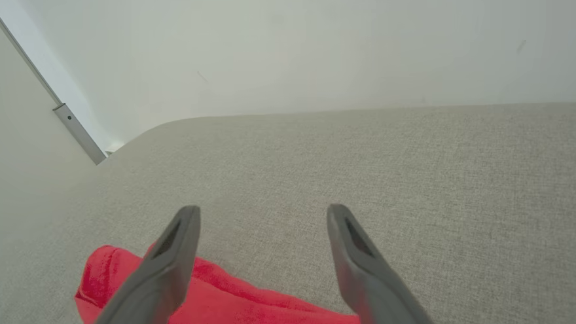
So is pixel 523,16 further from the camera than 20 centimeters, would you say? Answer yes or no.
Yes.

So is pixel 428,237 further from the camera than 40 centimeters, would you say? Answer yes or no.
No.

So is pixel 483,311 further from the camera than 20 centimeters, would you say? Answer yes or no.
No.

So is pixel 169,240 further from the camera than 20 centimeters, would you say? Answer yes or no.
No.

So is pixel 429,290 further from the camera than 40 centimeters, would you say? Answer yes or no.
No.

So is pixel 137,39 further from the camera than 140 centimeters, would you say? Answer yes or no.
No.

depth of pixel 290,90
Approximately 63.1 centimeters.

